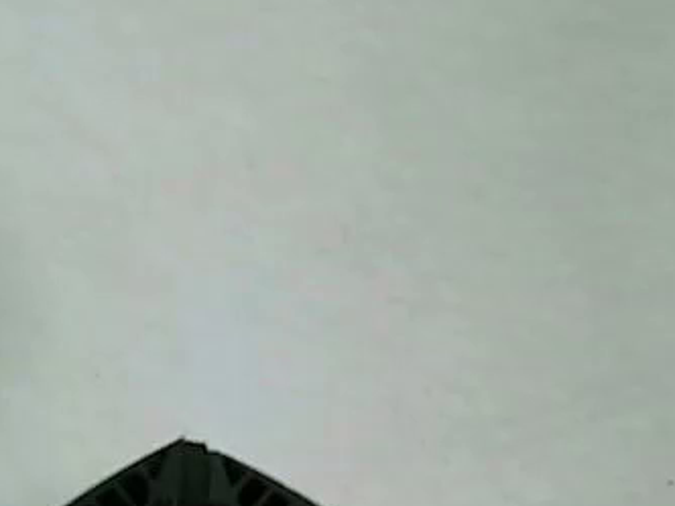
i need the depth for pixel <308, 285>
Use m. Just the number. 0.179
Tell me how far it is between pixel <547, 177> and pixel <308, 285>. Use m. Just the number. 0.049
What's the depth of pixel <547, 177> in this frame in m? Just the number. 0.177
How far into the scene is pixel <39, 315>, counting from the camera in m? Just the number. 0.177
Work out how far pixel <234, 222> is from the camera's viewpoint. Use m. Just the number. 0.175
